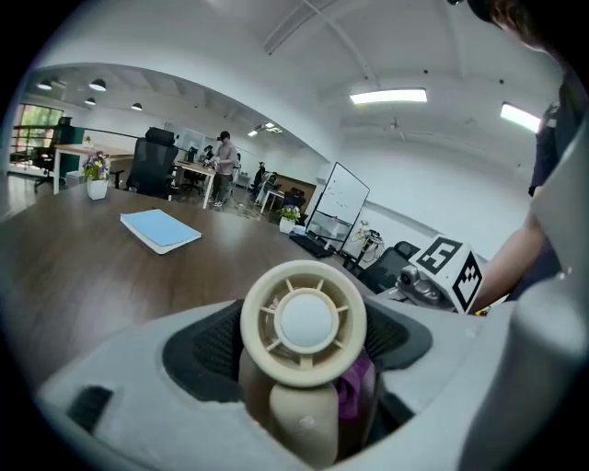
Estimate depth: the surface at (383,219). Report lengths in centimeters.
255.2 centimeters

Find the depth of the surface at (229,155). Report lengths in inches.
100.7 inches

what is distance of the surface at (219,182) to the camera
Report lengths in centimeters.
276.3 centimeters

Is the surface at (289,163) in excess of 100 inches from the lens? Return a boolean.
True

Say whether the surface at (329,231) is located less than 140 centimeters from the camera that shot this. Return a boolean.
False

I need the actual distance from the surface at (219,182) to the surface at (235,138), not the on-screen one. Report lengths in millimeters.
3254 millimeters

